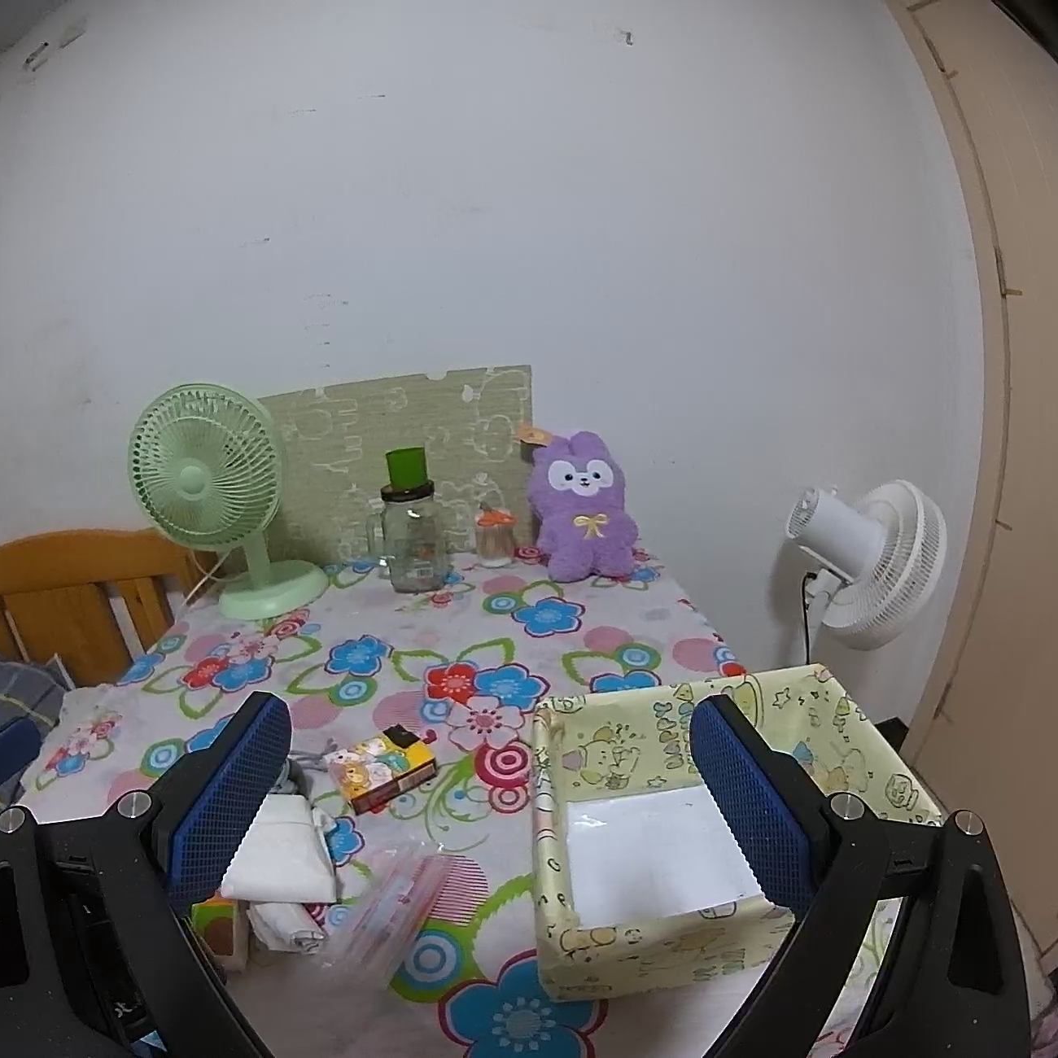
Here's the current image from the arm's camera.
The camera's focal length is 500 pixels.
Give your best guess for how wide the purple plush @ (575, 487) is.
(a) 0.18 metres
(b) 0.12 metres
b
Looking at this photo, what's the depth of the yellow patterned box @ (386, 766)?
(a) 0.13 metres
(b) 0.34 metres
(c) 0.21 metres
b
Can you measure the purple plush @ (575, 487) to the white fan @ (879, 548)?
(a) 0.50 metres
(b) 0.15 metres
(c) 0.90 metres
(d) 0.28 metres
a
